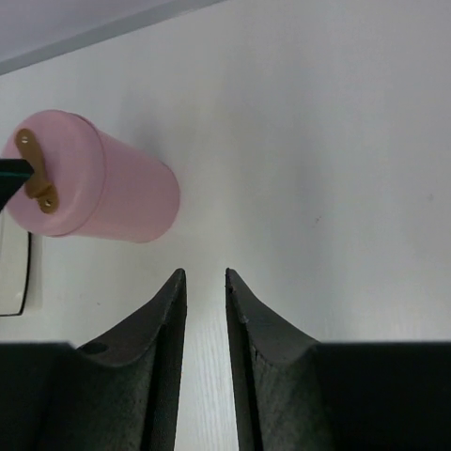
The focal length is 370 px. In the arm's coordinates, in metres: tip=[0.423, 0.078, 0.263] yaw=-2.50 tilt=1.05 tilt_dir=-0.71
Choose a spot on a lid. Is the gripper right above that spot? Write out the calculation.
Lid: at (69, 141)
Spot straight below the gripper: (292, 279)
Offset right in the image ~ -0.149 m
Offset up in the image ~ 0.111 m
Image right, in the arm's axes = (cos(yaw), sin(yaw)) = (cos(-2.50), sin(-2.50)) = (-0.801, -0.598)
Image up, in the arm's axes = (-sin(yaw), cos(yaw)) = (0.598, -0.801)
Move = offset right * image right + offset up * image up = -0.149 * (-0.801, -0.598) + 0.111 * (0.598, -0.801) = (0.186, 0.000) m
Goal = tip + move = (0.423, 0.078) + (0.186, 0.000) = (0.609, 0.078) m
Distance to move = sqrt(0.186**2 + 0.000**2) = 0.186 m
Lined up (within 0.02 m)? 0.186 >= 0.02, so no
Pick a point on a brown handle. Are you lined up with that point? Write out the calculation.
Brown handle: at (39, 188)
Spot straight below the gripper: (292, 279)
Offset right in the image ~ -0.170 m
Offset up in the image ~ 0.072 m
Image right, in the arm's axes = (cos(yaw), sin(yaw)) = (cos(-2.50), sin(-2.50)) = (-0.801, -0.598)
Image up, in the arm's axes = (-sin(yaw), cos(yaw)) = (0.598, -0.801)
Move = offset right * image right + offset up * image up = -0.170 * (-0.801, -0.598) + 0.072 * (0.598, -0.801) = (0.179, 0.044) m
Goal = tip + move = (0.423, 0.078) + (0.179, 0.044) = (0.602, 0.122) m
Distance to move = sqrt(0.179**2 + 0.044**2) = 0.184 m
Lined up (within 0.02 m)? 0.184 >= 0.02, so no
